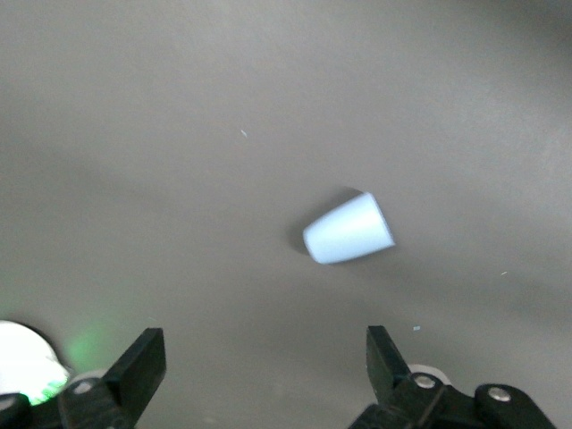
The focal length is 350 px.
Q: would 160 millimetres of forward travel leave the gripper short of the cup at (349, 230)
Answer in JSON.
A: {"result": true}
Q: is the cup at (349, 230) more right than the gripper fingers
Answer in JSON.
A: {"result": true}
